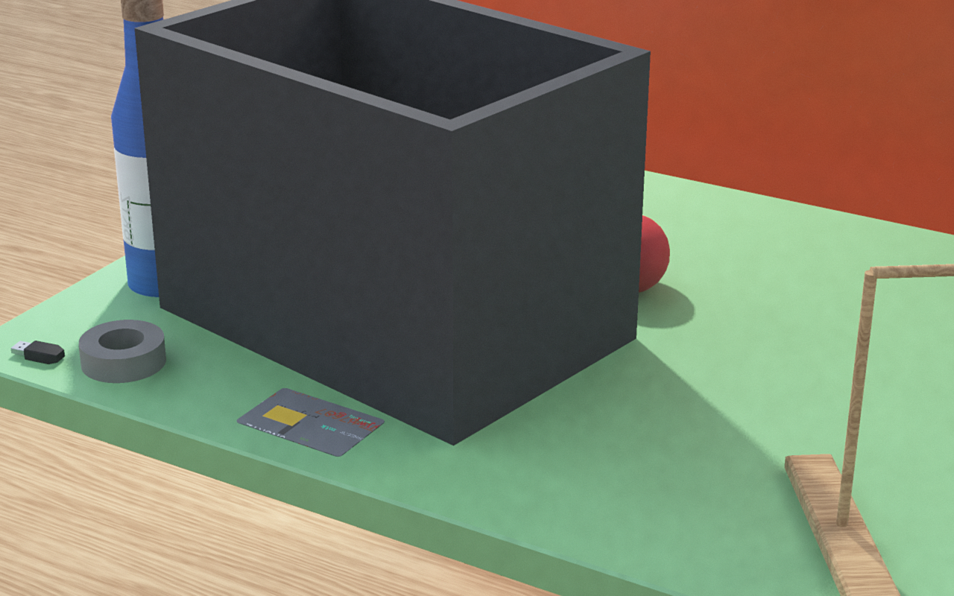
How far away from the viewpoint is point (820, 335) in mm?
1261

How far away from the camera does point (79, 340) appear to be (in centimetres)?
121.1

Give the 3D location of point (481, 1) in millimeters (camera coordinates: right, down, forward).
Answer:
(5, -301, 1738)

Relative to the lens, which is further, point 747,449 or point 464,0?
point 464,0

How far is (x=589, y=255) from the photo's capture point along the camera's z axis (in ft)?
3.86

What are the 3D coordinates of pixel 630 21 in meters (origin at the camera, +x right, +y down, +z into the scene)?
(0.149, -0.268, 1.663)

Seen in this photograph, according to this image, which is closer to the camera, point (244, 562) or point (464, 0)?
point (464, 0)

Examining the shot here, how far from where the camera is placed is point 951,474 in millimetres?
1091

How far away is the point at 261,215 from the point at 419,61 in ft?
0.65

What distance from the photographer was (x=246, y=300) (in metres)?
1.22

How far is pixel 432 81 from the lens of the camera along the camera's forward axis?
4.225ft

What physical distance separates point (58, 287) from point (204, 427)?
1.63 metres

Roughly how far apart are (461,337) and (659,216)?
1.336 feet

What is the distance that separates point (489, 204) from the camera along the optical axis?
1.07 metres

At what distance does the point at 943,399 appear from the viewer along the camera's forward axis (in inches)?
46.33

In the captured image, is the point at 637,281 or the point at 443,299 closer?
the point at 443,299

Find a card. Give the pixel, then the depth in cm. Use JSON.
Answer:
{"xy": [311, 422], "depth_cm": 114.7}

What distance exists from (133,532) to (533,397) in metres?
1.05
